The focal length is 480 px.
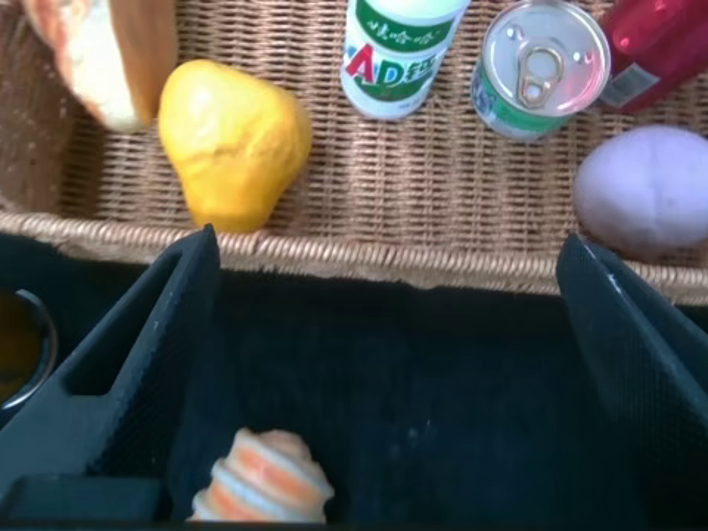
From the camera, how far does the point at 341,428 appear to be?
25.3cm

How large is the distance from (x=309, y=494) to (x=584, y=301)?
0.162 meters

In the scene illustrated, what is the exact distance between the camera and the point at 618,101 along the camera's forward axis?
0.269 metres

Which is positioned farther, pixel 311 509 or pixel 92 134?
pixel 92 134

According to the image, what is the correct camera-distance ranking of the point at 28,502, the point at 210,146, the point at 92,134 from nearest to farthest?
the point at 28,502 → the point at 210,146 → the point at 92,134

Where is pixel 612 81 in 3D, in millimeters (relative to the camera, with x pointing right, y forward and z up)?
(140, 258, 99)

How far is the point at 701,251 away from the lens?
0.275m

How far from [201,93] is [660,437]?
20.0 centimetres

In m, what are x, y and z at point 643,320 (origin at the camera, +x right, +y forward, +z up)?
(0.057, 0.093, -0.011)

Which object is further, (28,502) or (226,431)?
(226,431)

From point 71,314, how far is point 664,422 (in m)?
0.273

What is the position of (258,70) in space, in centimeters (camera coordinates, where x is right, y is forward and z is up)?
(-5.6, 28.2, 11.5)

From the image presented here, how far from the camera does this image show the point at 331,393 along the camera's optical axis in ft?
0.840

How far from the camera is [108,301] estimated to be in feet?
0.857

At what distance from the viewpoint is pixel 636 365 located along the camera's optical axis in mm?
91

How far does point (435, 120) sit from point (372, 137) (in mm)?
39

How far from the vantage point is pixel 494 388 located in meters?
0.258

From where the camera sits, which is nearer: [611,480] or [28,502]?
[28,502]

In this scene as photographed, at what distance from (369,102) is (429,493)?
0.681 feet

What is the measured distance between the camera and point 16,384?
0.765 ft

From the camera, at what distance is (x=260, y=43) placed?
0.285m

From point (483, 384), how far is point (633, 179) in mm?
127

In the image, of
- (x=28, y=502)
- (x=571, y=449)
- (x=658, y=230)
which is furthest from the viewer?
(x=571, y=449)
